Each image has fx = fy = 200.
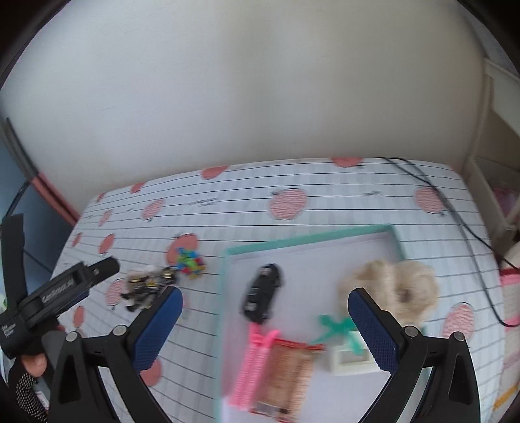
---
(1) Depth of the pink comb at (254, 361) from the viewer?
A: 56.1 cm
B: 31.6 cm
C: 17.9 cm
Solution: C: 17.9 cm
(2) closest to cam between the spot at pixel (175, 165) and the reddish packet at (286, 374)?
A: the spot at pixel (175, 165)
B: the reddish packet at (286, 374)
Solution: B: the reddish packet at (286, 374)
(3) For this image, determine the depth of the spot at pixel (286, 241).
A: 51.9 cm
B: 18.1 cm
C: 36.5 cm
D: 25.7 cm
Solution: D: 25.7 cm
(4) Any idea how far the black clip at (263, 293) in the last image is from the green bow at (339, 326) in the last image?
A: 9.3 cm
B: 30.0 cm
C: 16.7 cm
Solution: A: 9.3 cm
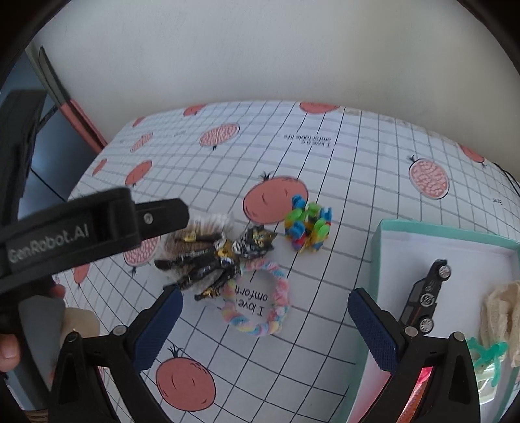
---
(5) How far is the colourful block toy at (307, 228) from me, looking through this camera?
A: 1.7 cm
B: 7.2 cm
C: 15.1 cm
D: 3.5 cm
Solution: C: 15.1 cm
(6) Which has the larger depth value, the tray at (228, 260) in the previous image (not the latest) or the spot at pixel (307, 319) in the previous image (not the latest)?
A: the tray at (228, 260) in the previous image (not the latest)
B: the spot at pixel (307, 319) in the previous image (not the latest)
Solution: A: the tray at (228, 260) in the previous image (not the latest)
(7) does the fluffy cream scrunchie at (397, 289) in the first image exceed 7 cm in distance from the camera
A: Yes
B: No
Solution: A: Yes
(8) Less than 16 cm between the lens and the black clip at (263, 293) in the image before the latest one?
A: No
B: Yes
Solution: A: No
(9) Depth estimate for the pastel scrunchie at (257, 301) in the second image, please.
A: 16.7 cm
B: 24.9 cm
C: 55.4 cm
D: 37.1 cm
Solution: A: 16.7 cm
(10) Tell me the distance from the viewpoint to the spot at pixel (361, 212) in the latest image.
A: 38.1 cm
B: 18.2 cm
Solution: B: 18.2 cm
